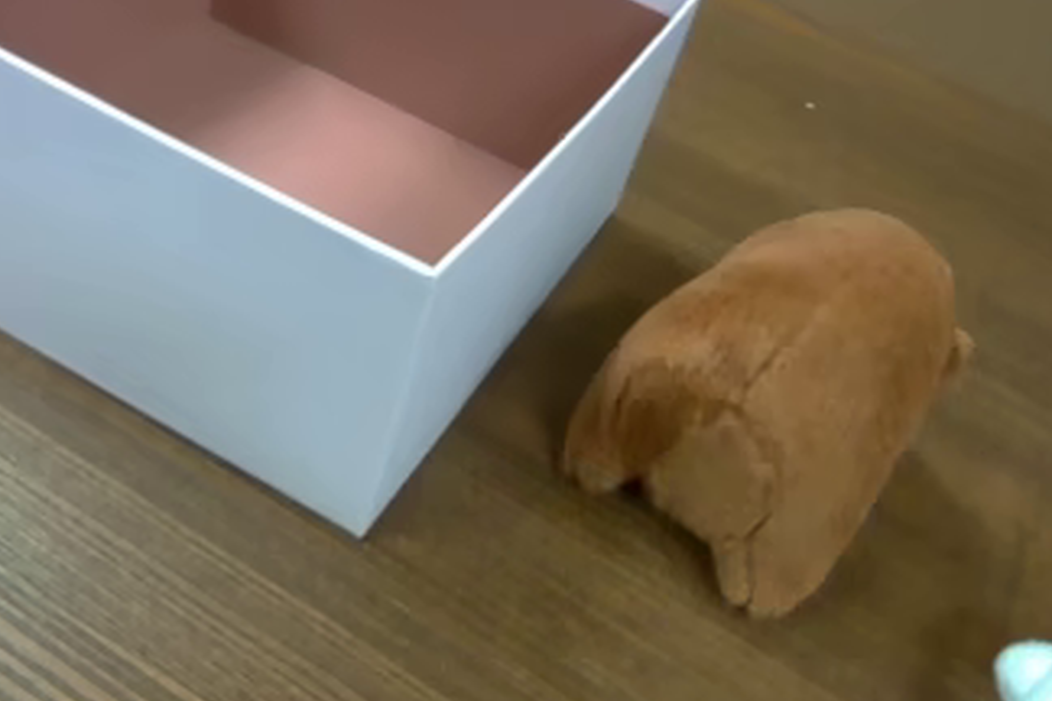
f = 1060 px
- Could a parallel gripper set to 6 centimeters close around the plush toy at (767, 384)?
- no
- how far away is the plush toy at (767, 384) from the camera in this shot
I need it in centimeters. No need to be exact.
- around 25 centimeters
